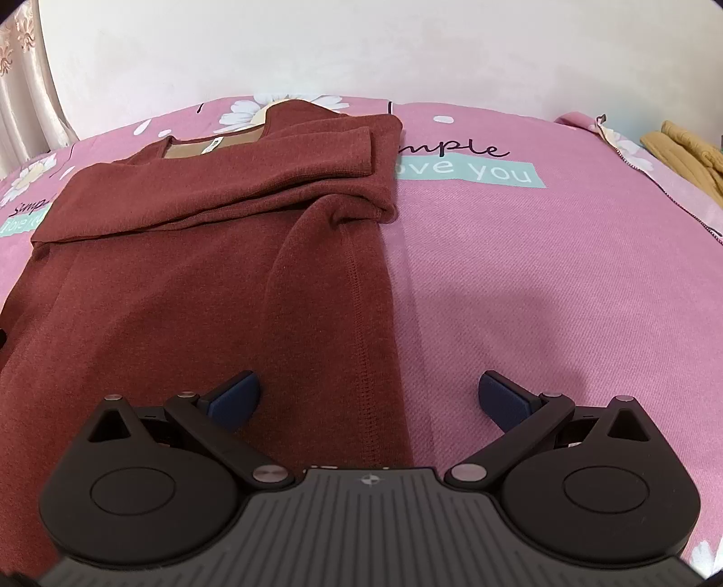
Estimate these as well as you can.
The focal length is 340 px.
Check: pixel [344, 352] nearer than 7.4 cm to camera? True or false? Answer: False
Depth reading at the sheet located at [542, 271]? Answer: Around 19.5 cm
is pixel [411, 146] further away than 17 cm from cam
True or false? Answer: True
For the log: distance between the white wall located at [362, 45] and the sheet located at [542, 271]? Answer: Around 39.8 cm
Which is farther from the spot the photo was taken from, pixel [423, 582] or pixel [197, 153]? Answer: Pixel [197, 153]
